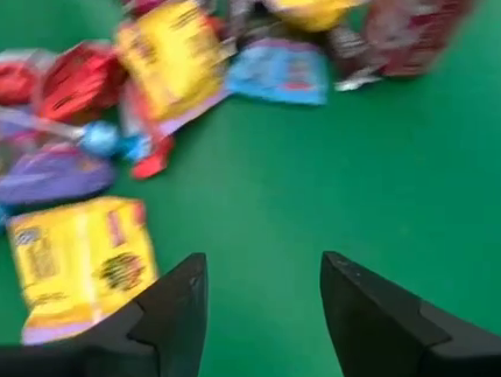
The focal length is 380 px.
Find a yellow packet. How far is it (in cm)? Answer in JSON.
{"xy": [80, 243], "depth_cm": 22.3}
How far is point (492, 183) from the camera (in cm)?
25.5
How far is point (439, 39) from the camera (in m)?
0.238
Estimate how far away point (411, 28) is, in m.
0.235
